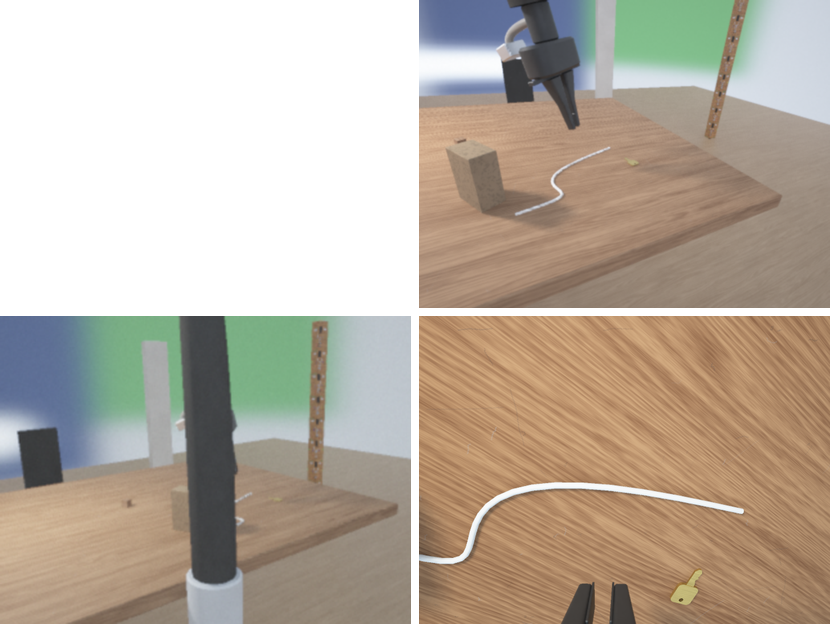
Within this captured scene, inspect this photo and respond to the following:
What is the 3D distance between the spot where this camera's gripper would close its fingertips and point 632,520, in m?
0.10

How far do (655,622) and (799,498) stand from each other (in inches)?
6.53

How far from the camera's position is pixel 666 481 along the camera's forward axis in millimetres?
236

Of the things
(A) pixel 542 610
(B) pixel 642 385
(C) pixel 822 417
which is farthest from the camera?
(A) pixel 542 610

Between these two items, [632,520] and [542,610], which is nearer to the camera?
[632,520]

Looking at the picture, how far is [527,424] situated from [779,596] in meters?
0.28

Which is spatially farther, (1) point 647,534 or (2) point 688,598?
(2) point 688,598

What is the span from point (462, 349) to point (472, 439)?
5.3 cm

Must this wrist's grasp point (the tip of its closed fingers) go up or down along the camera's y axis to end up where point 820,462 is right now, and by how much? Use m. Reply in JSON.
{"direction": "up", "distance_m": 0.065}

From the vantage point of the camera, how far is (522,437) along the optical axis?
0.676 ft

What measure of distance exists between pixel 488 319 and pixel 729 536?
0.753 feet

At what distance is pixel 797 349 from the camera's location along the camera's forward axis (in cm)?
21.0

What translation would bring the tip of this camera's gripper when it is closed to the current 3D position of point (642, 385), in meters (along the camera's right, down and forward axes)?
(0.021, -0.113, 0.050)

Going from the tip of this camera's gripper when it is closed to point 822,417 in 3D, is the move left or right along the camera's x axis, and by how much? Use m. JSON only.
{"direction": "right", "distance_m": 0.153}

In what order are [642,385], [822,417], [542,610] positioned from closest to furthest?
1. [642,385]
2. [822,417]
3. [542,610]

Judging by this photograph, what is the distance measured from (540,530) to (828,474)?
228mm

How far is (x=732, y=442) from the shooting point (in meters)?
0.23

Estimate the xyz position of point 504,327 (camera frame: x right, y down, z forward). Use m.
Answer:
(-0.066, -0.079, 0.179)

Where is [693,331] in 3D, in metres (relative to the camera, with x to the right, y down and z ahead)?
(0.041, -0.084, 0.196)

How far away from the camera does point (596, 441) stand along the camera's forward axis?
21.5cm

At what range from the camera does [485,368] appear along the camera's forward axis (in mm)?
186

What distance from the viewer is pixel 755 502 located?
0.842 ft

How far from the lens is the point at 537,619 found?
27.2 centimetres

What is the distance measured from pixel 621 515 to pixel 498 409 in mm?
112

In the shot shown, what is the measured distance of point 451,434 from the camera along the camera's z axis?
198mm

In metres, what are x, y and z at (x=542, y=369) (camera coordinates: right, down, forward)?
(-0.048, -0.059, 0.191)
